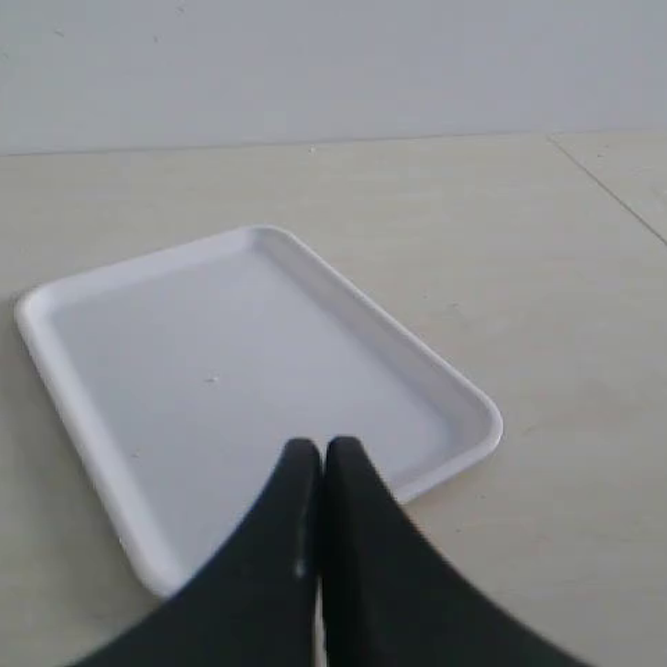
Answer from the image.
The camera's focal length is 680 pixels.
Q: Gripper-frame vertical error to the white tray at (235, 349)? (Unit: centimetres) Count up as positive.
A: -9.7
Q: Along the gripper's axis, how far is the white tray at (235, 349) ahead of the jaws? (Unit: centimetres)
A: 27.4
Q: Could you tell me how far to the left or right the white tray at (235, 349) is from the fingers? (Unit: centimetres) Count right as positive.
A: -5.1
